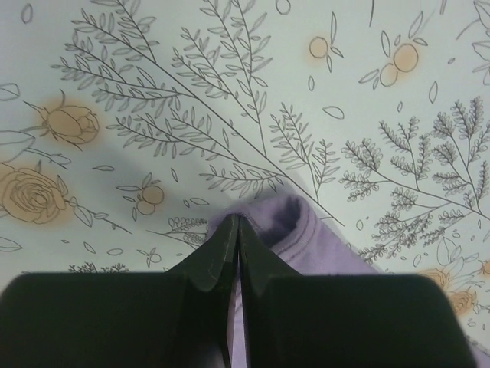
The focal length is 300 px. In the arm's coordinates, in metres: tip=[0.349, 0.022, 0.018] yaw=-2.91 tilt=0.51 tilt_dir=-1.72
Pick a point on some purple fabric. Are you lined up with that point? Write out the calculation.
Purple fabric: at (285, 221)
Going straight down, the gripper lands at: (234, 218)
Error right in the image: about 0.025 m
Error up in the image: about -0.001 m
Image right, in the arm's axes = (cos(yaw), sin(yaw)) = (cos(-2.91), sin(-2.91)) = (-0.973, -0.230)
Image up, in the arm's axes = (-sin(yaw), cos(yaw)) = (0.230, -0.973)
Move = error right * image right + error up * image up = 0.025 * (-0.973, -0.230) + (-0.001) * (0.230, -0.973) = (-0.025, -0.005) m
New position = tip + move = (0.349, 0.022) + (-0.025, -0.005) = (0.324, 0.017) m
Distance to move = sqrt((-0.025)^2 + (-0.005)^2) = 0.025 m
Lined up (within 0.02 m)? 0.025 >= 0.02, so no
